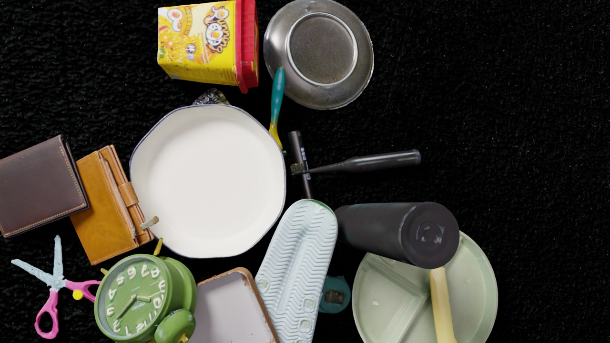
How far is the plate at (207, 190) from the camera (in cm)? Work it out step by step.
Edges: (130, 180), (285, 180)
Real size across the view ≈ 20.8 cm
Size in pixels = 285 − 130 = 155 px
Focal length ≈ 440 px
Depth = focal length × real size ÷ size in pixels = 440 × 20.8 ÷ 155 = 59.0 cm
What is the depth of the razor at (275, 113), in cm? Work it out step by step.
Edges: (282, 66), (279, 147)
Real size across the view ≈ 11.9 cm
Size in pixels = √((282 − 279)² + (147 − 66)²) = 81 px
Depth = focal length × real size ÷ size in pixels = 440 × 11.9 ÷ 81 = 64.6 cm
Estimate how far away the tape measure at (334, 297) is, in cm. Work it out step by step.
Edges: (334, 276), (334, 313)
Real size across the view ≈ 5.5 cm
Size in pixels = 313 − 276 = 37 px
Depth = focal length × real size ÷ size in pixels = 440 × 5.5 ÷ 37 = 65.4 cm
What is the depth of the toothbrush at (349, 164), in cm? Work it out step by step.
Edges: (291, 172), (421, 156)
Real size across the view ≈ 19.7 cm
Size in pixels = √((421 − 291)² + (172 − 156)²) = 131 px
Depth = focal length × real size ÷ size in pixels = 440 × 19.7 ÷ 131 = 66.2 cm
